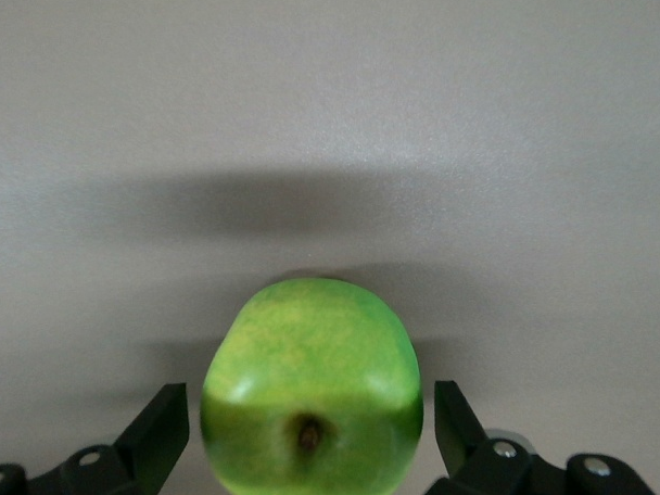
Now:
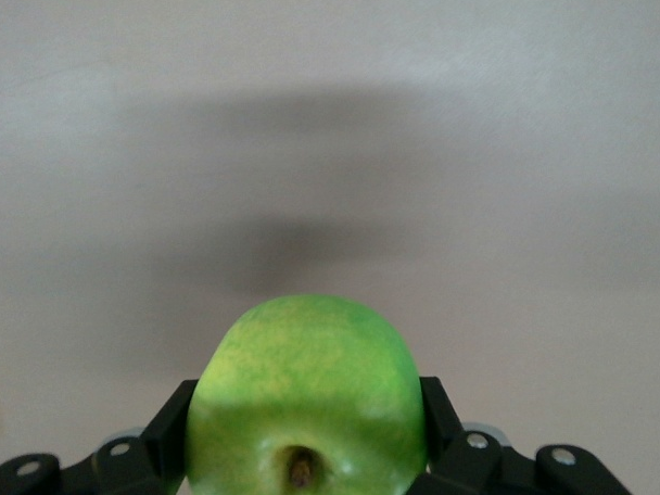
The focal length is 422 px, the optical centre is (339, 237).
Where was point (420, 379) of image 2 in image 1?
on the gripper
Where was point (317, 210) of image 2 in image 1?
[50, 408]
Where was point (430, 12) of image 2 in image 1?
[207, 87]
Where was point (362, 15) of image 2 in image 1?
[98, 93]
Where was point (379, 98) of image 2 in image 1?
[137, 222]
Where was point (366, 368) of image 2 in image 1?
moved
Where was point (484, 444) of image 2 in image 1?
on the gripper
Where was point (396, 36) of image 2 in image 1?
[156, 124]
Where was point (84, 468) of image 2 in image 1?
on the gripper
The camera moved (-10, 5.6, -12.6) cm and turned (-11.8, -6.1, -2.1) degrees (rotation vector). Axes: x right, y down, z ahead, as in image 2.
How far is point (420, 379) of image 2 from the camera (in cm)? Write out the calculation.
Match in image 1: it moves with the camera, so can't triangulate
Depth ≈ 14.5 cm
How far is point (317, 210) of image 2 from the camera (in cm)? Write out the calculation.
Match in image 1: (50, 408)
Lens distortion: small
Corrected for the turn = (50, 408) rotated by (11.8, 6.1, 2.1) degrees = (121, 298)
Disparity in x = 121 - 317 = -196 px
Pixels from centre = 121 - 339 = -218 px
Depth = (focal length × move right - pixels from centre × move ahead) / disparity = (422 × (-10) - (-218) × (-12.6)) / (-196) = (-4220 - 2746.8) / (-196) = -6966.8 / (-196) = 35.5 cm
